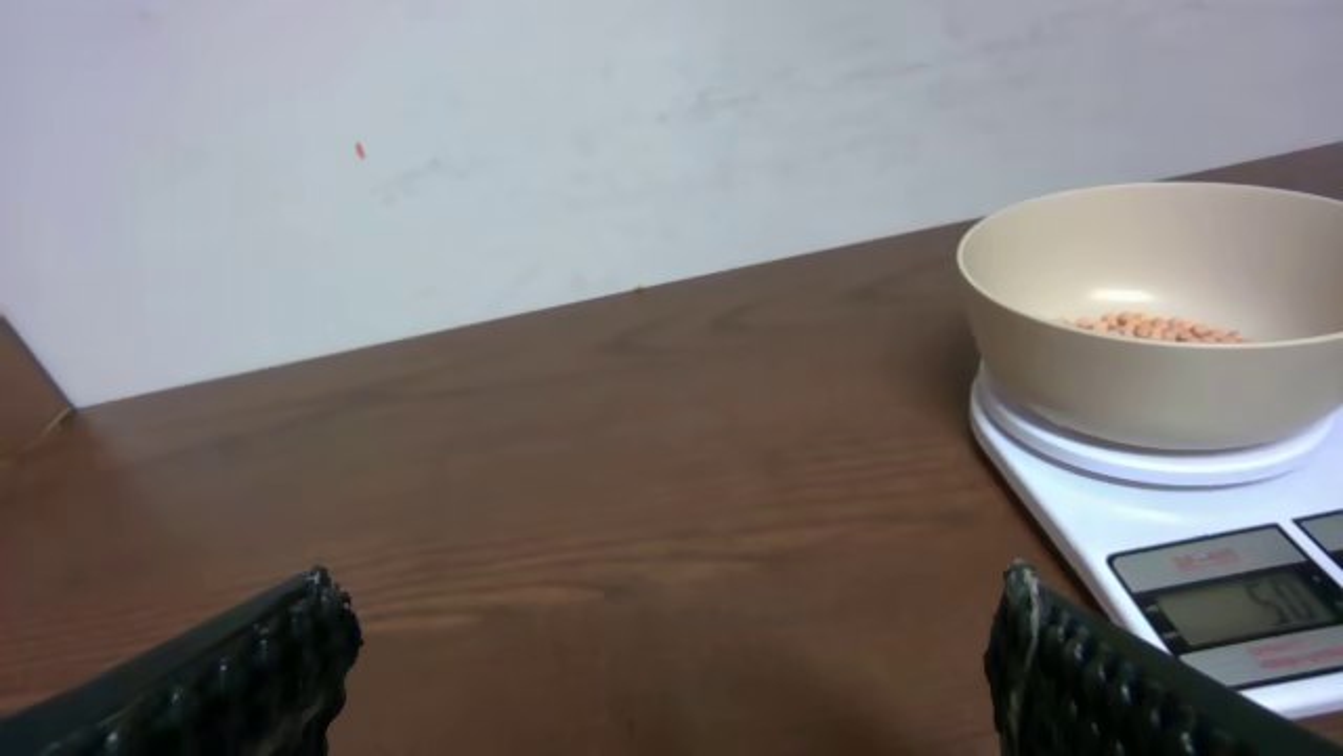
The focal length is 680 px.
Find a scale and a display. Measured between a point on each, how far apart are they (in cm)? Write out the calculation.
Scale: at (1197, 536), depth ≈ 25.8 cm
Display: at (1228, 610), depth ≈ 23.5 cm
Difference in the image plane ≈ 2.1 cm
Depth difference = 25.8 − 23.5 = 2.3 cm
Total distance = √(difference in the image plane² + depth difference²) = √(2.1² + 2.3²) = 3.1 cm
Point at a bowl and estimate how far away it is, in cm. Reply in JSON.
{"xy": [1209, 253], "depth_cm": 33.5}
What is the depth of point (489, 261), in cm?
58.2
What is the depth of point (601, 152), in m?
0.55
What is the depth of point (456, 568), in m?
0.35
